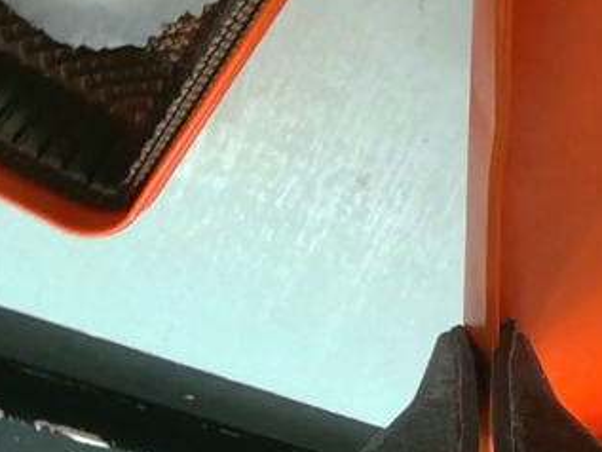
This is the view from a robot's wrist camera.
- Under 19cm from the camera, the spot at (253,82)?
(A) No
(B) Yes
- (A)
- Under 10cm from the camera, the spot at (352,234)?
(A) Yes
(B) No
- (B)
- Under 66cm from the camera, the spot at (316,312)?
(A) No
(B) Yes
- (B)
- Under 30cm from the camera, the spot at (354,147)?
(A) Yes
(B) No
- (A)
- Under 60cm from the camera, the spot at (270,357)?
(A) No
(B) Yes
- (B)
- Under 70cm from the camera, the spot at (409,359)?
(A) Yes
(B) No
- (A)
